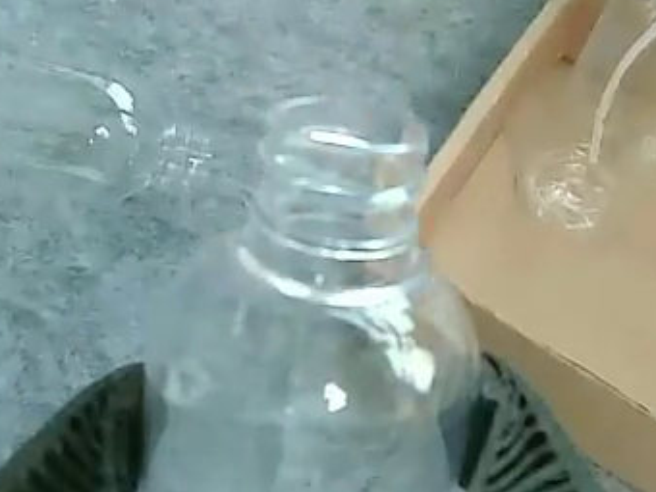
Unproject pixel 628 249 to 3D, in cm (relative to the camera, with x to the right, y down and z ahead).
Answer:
(10.1, 0.1, 29.2)

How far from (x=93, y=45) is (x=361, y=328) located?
224 millimetres

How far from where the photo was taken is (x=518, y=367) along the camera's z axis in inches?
9.20

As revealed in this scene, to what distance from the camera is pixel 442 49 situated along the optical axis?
1.100 ft

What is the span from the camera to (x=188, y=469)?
0.391ft

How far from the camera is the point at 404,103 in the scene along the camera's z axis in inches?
12.44

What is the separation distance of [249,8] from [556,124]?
124 mm

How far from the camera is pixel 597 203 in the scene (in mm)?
302

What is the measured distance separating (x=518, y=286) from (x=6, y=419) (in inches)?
6.14

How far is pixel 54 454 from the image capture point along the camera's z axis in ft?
0.328

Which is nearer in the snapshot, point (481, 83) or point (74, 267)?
point (74, 267)

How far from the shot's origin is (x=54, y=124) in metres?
0.287

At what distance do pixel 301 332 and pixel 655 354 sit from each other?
0.608ft

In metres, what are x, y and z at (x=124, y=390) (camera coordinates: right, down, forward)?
(-0.027, 0.019, 0.116)

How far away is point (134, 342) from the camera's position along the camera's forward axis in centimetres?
25.0

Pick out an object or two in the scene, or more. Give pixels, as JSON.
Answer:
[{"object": "upright clear bottle", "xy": [311, 390]}]

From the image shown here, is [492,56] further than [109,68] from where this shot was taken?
Yes

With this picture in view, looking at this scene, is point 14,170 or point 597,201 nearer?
point 14,170
